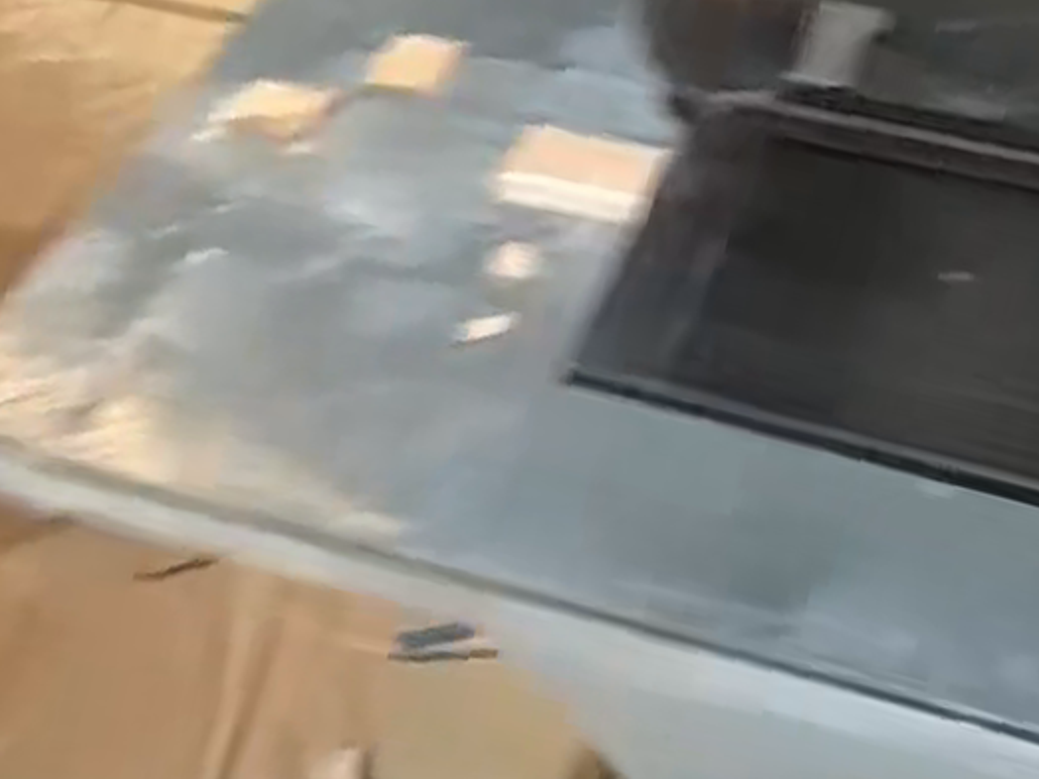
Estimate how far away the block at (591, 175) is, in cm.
67.0
